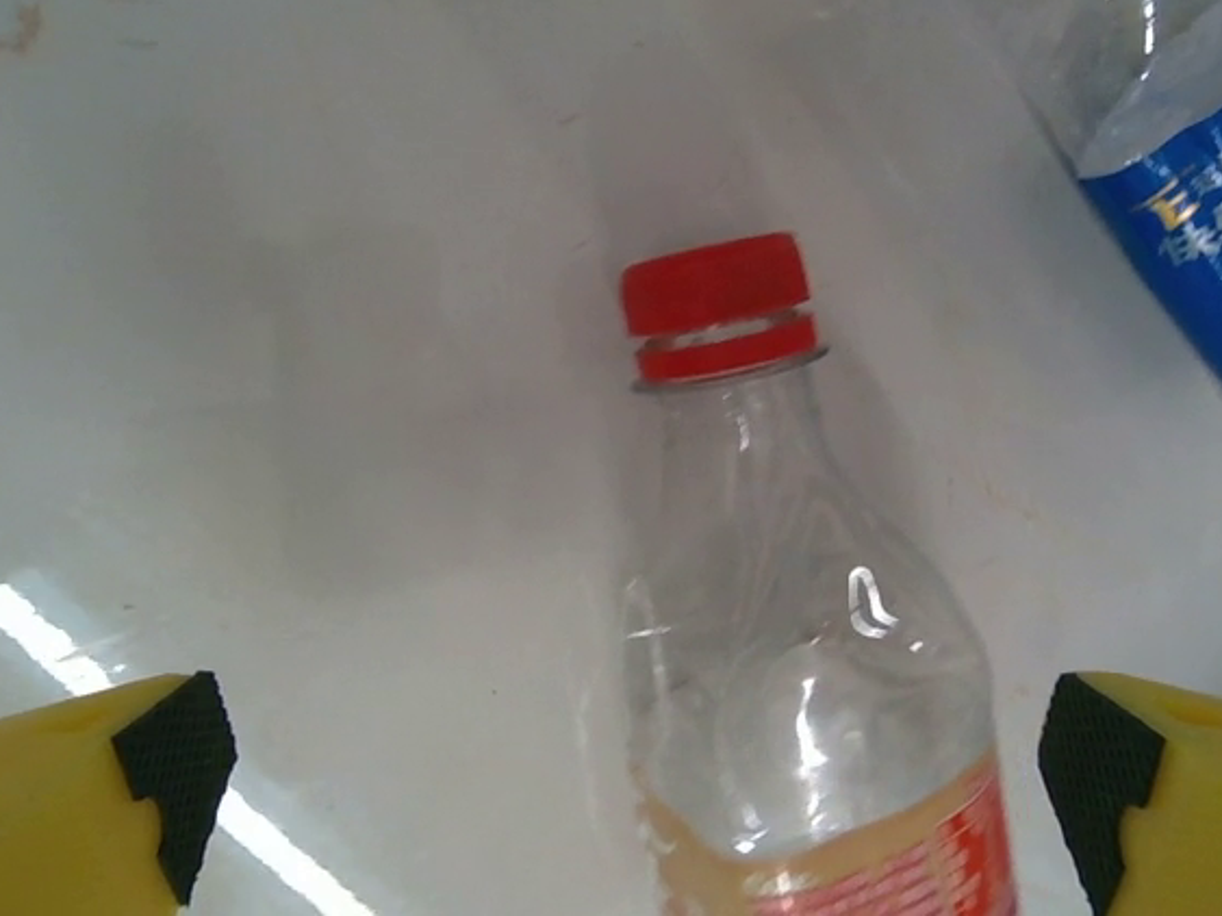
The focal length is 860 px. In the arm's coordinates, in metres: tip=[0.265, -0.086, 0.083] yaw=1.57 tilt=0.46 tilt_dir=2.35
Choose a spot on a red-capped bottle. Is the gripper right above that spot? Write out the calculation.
Red-capped bottle: pixel (784, 613)
Where the gripper would land: (500, 540)
Offset right in the image ≈ 0.036 m
Offset up in the image ≈ -0.005 m
Image right, in the arm's axes = (cos(yaw), sin(yaw)) = (cos(1.57), sin(1.57)) = (0.001, 1.000)
Image up, in the arm's axes = (-sin(yaw), cos(yaw)) = (-1.000, 0.001)
Move = offset right × image right + offset up × image up = 0.036 × (0.001, 1.000) + (-0.005) × (-1.000, 0.001) = (0.005, 0.036) m
Target = tip + move = (0.265, -0.086) + (0.005, 0.036) = (0.270, -0.050) m
Distance to move = √(0.005² + 0.036²) = 0.036 m
Lined up (within 0.02 m)? 0.036 ≥ 0.02, so no
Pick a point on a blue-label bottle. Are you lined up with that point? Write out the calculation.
Blue-label bottle: pixel (1218, 244)
Where the gripper would land: (500, 540)
Offset right in the image ≈ 0.125 m
Offset up in the image ≈ 0.052 m
Image right, in the arm's axes = (cos(yaw), sin(yaw)) = (cos(1.57), sin(1.57)) = (0.001, 1.000)
Image up, in the arm's axes = (-sin(yaw), cos(yaw)) = (-1.000, 0.001)
Move = offset right × image right + offset up × image up = 0.125 × (0.001, 1.000) + 0.052 × (-1.000, 0.001) = (-0.052, 0.125) m
Target = tip + move = (0.265, -0.086) + (-0.052, 0.125) = (0.213, 0.039) m
Distance to move = √((-0.052)² + 0.125²) = 0.135 m
Lined up (within 0.02 m)? 0.135 ≥ 0.02, so no
